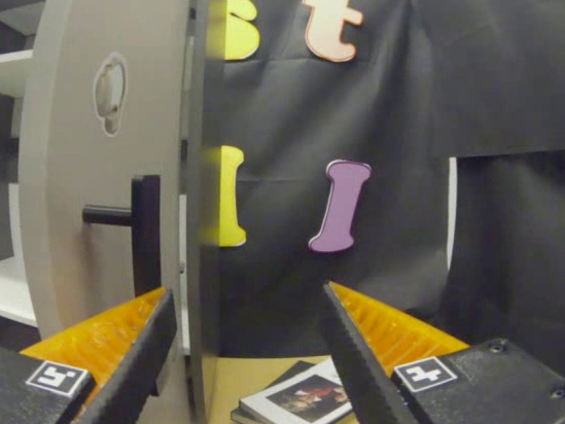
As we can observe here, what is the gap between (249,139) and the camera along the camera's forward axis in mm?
833

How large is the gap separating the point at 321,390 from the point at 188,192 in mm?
560

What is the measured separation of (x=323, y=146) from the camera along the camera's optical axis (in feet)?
2.814

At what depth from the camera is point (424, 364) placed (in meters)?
0.084

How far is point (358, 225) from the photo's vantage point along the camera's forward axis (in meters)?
0.915

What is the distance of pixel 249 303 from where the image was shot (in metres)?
0.905

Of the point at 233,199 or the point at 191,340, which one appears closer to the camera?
the point at 191,340

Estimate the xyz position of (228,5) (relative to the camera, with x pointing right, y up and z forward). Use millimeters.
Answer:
(-140, 677, 767)

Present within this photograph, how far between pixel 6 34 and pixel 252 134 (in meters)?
0.707

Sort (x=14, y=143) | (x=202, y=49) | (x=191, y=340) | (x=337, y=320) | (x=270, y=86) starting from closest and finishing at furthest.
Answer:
(x=337, y=320) < (x=202, y=49) < (x=191, y=340) < (x=14, y=143) < (x=270, y=86)

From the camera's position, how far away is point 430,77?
838 millimetres

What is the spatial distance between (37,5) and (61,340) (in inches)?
27.92

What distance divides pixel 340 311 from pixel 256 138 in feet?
2.475

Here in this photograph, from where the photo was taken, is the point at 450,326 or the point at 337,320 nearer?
the point at 337,320

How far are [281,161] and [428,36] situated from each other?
2.093 ft

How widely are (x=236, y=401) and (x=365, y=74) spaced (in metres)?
1.046

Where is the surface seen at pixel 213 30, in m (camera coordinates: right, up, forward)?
(-0.090, 0.281, 0.377)

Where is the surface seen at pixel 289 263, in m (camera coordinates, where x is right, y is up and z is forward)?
(0.022, -0.165, 0.903)

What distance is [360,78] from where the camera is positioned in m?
0.850

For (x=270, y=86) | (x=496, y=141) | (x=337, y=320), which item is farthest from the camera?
(x=270, y=86)

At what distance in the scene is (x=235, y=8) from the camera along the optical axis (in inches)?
30.38

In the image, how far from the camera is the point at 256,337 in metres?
0.936
